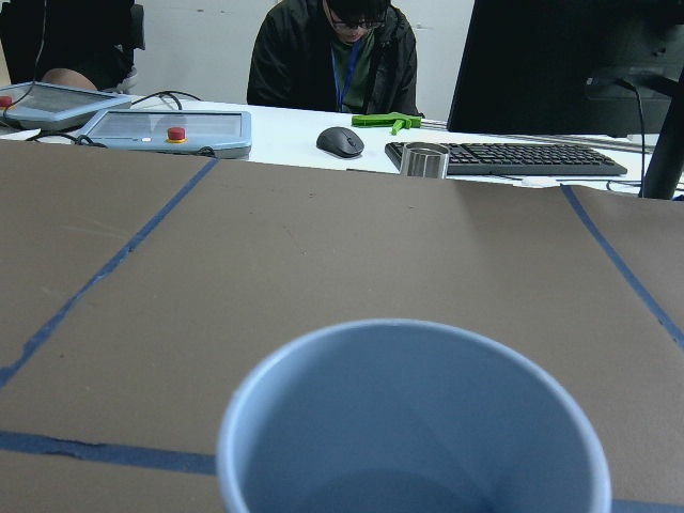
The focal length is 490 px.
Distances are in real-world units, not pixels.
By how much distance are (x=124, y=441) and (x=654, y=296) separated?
1.236 ft

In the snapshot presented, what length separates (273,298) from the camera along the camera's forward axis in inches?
13.49

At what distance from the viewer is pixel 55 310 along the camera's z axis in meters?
0.31

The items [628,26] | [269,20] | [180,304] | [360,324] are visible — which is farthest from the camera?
[269,20]

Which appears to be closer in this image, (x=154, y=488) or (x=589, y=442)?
(x=589, y=442)

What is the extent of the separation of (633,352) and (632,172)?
2.535 ft

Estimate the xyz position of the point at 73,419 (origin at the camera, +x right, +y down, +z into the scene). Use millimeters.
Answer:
(-132, 80, 241)

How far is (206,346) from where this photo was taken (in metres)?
0.29

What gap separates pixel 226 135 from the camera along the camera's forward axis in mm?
894

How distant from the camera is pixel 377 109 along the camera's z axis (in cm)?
140.6

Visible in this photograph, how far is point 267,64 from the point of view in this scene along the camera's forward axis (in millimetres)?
1363

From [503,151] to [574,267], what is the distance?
0.61 m

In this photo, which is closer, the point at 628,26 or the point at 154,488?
the point at 154,488

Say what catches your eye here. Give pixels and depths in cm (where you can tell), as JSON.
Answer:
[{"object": "cup", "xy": [418, 428]}, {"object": "keyboard", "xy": [503, 159], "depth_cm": 92.0}]

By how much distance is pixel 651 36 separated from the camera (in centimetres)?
61.2

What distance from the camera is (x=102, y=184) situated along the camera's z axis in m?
0.49

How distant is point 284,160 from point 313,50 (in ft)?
1.91

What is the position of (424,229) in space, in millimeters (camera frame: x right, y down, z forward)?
(75, -24, 454)
